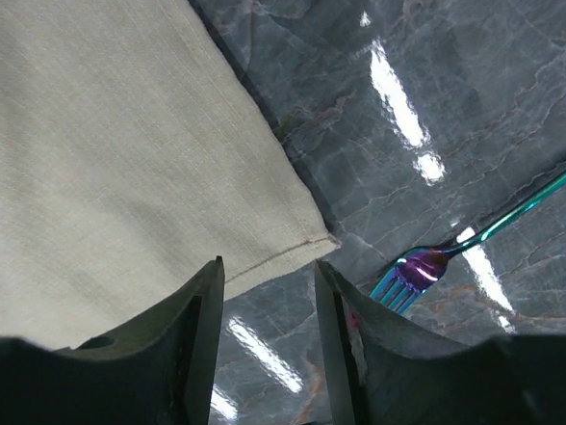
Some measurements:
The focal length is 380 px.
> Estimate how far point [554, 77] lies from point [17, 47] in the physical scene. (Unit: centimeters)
20.0
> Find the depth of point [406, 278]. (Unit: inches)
7.3
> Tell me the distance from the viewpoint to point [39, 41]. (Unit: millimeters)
140
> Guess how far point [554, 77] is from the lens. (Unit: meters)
0.135
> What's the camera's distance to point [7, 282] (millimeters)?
213
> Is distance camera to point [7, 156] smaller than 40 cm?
yep
